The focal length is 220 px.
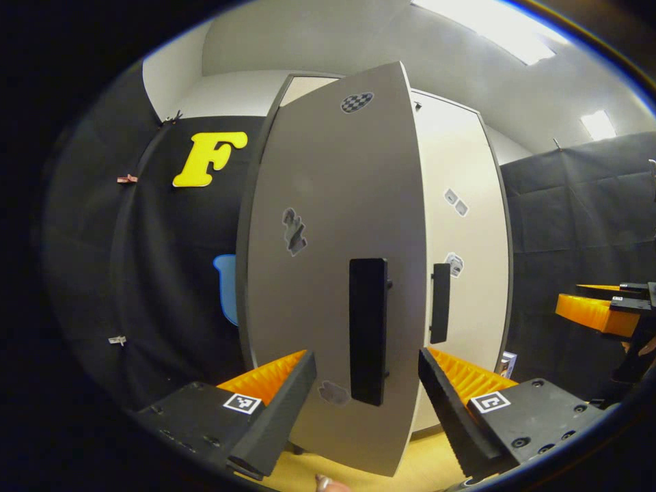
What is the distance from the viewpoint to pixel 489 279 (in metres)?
0.345

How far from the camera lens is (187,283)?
70.4 cm

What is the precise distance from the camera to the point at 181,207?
725mm

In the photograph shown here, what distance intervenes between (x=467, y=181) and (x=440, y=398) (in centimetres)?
44.2

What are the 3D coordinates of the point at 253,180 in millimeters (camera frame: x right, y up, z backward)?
(-134, 129, -356)

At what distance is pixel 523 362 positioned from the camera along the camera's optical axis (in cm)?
64.8

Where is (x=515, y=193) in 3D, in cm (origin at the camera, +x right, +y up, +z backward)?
(101.0, 34.5, -84.1)

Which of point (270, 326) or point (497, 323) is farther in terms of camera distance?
point (497, 323)

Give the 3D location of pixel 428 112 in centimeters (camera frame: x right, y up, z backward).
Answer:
(22.6, 37.6, -39.7)

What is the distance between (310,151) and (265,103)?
3.527 ft

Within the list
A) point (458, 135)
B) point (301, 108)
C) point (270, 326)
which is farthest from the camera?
point (458, 135)

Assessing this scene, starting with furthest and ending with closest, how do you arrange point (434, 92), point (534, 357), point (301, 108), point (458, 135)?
point (434, 92)
point (534, 357)
point (458, 135)
point (301, 108)

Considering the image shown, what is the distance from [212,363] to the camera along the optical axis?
67.9 cm

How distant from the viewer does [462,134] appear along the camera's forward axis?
15.34 inches

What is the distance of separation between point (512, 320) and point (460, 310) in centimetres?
91.9

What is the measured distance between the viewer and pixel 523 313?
743 millimetres

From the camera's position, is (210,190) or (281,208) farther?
(210,190)

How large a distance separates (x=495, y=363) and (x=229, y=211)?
102.3 cm

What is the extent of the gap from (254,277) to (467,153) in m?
0.516

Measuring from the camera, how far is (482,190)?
367 millimetres

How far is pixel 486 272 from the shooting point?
0.345m

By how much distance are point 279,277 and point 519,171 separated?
135.3cm

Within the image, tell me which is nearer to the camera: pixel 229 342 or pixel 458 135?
pixel 458 135
